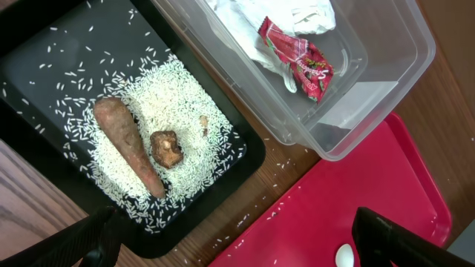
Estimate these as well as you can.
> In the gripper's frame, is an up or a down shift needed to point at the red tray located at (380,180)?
Down
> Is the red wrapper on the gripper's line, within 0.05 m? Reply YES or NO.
NO
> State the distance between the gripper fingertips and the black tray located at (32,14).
0.270 m
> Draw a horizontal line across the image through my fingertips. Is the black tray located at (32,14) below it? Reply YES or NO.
NO
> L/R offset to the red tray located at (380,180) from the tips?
Right 0.234 m
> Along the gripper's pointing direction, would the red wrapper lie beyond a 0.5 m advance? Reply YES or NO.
NO
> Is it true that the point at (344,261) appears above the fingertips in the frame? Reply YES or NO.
NO
